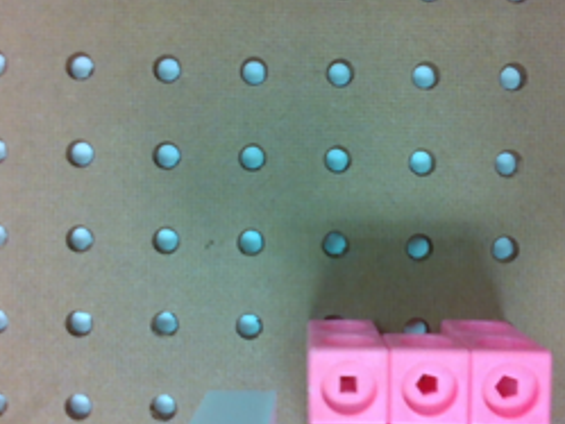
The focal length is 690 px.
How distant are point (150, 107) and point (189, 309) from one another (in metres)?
0.057

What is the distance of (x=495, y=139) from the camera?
194mm

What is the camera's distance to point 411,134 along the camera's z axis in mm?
194

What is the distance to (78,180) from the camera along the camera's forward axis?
0.647 ft

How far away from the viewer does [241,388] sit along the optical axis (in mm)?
197

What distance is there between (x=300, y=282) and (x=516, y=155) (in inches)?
2.76

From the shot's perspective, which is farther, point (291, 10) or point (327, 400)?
point (291, 10)

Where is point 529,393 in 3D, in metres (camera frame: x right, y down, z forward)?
(0.057, 0.042, 0.157)

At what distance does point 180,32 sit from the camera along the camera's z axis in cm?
19.6

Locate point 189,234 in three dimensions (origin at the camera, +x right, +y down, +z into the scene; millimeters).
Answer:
(-26, 6, 197)

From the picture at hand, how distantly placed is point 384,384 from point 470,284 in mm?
51

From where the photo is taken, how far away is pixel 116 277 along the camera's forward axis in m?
0.197

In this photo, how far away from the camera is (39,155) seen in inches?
7.78

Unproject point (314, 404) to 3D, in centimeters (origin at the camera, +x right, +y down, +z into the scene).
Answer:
(0.7, 4.4, 15.9)

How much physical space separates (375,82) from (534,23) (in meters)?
0.047

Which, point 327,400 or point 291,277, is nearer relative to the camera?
point 327,400

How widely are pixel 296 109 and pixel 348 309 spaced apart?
5.8 centimetres

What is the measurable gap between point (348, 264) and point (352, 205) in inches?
0.66

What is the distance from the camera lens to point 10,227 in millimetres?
198

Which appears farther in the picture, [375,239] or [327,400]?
[375,239]

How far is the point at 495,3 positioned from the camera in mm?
193
